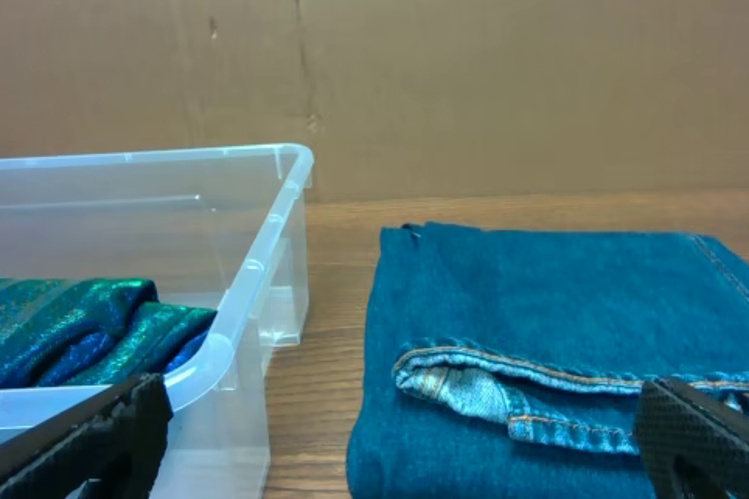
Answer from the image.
With the gripper as reference, the container at (182, 218) sits to the left.
To line up with the blue garment at (527, 322), the gripper must shift right.
The along-axis distance from the fingertips to the container at (182, 218) works out to 31.6 cm.
